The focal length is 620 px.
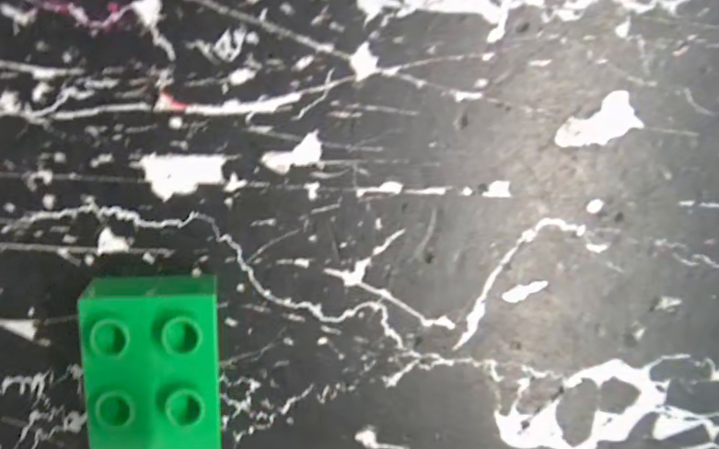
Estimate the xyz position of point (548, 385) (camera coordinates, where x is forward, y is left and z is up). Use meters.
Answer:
(0.177, -0.047, -0.040)

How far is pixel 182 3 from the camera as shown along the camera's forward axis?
141 millimetres

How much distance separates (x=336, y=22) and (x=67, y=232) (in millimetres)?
80

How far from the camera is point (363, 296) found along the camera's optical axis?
162 millimetres

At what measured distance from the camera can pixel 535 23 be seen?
16.0 centimetres

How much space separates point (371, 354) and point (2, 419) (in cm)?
10.0

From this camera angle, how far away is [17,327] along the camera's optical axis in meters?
0.143

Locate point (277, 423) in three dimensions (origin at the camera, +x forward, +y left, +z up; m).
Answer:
(0.163, 0.023, -0.050)

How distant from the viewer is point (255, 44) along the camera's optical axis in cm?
14.6

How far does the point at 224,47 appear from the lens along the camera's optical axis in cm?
14.5

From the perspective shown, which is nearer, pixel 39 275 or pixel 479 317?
pixel 39 275

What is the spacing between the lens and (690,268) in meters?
0.179

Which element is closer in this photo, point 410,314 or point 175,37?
point 175,37

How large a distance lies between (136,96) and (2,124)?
0.034 metres

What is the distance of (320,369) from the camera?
163 millimetres

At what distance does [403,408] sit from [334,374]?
0.021m

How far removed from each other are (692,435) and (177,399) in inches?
5.44

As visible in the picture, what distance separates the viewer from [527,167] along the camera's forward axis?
0.166 m

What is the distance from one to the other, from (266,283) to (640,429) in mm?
107

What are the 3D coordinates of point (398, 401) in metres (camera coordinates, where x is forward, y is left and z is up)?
(0.169, -0.008, -0.044)
